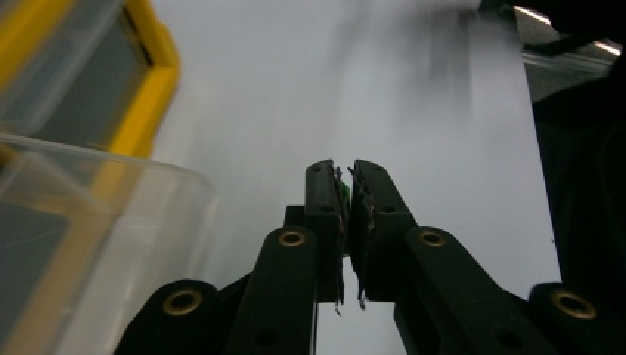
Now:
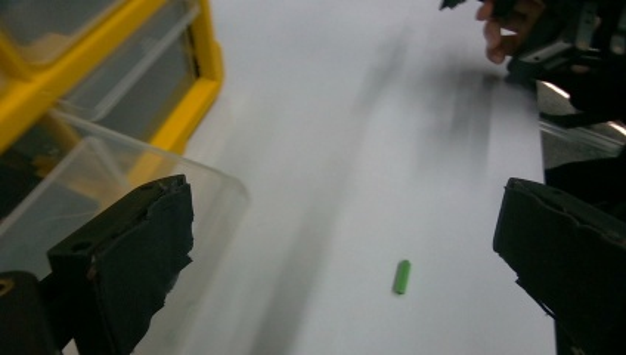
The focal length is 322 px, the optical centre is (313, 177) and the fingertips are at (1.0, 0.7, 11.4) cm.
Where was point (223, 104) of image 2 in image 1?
[186, 91]
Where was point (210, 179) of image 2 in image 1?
[179, 179]
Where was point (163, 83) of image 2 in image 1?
[110, 79]
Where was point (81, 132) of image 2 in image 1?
[16, 148]
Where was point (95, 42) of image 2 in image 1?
[6, 43]
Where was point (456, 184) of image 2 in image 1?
[442, 134]
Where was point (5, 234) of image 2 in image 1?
out of view
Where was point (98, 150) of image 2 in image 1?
[43, 165]
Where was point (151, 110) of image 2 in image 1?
[104, 110]
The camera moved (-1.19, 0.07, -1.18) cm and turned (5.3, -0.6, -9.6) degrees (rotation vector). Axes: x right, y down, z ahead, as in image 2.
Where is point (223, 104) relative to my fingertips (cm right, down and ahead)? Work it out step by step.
Same point in image 1: (186, 91)
Lens distortion: small
With the camera's turn undone = (186, 91) rotated by (-5.3, 0.6, 9.6) degrees = (206, 103)
Disparity in x = 206 - 223 = -17 px
Pixels from centre = 206 - 313 = -107 px
Depth = (focal length · move right - pixels from centre · move ahead) / disparity = (322 · (-1.19) - (-107) · (-1.18)) / (-17) = (-383.18 - 126.26) / (-17) = -509.44 / (-17) = 30.0 cm
Right of the camera = (x - centre x) · depth / focal length = (223 - 313) · 30.0 / 322 = -8.4 cm
Down from the camera = (y - centre y) · depth / focal length = (104 - 177) · 30.0 / 322 = -6.8 cm
Offset = (right, down, depth) - fingertips = (-8.4, -6.8, 30.0) - (1.0, 0.7, 11.4) = (-9.4, -7.5, 18.6) cm
If I closed now, would that point be between the fingertips? no
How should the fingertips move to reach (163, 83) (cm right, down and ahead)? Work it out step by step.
Same point in image 1: (110, 79)
Lens distortion: small
With the camera's turn undone = (110, 79) rotated by (-5.3, 0.6, 9.6) degrees = (136, 80)
Disparity in x = 136 - 163 = -27 px
Pixels from centre = 136 - 313 = -177 px
Depth = (focal length · move right - pixels from centre · move ahead) / disparity = (322 · (-1.19) - (-177) · (-1.18)) / (-27) = (-383.18 - 208.86) / (-27) = -592.04 / (-27) = 21.9 cm
Right of the camera = (x - centre x) · depth / focal length = (163 - 313) · 21.9 / 322 = -10.2 cm
Down from the camera = (y - centre y) · depth / focal length = (83 - 177) · 21.9 / 322 = -6.4 cm
Offset = (right, down, depth) - fingertips = (-10.2, -6.4, 21.9) - (1.0, 0.7, 11.4) = (-11.2, -7.1, 10.5) cm
If I closed now, would that point be between the fingertips? no
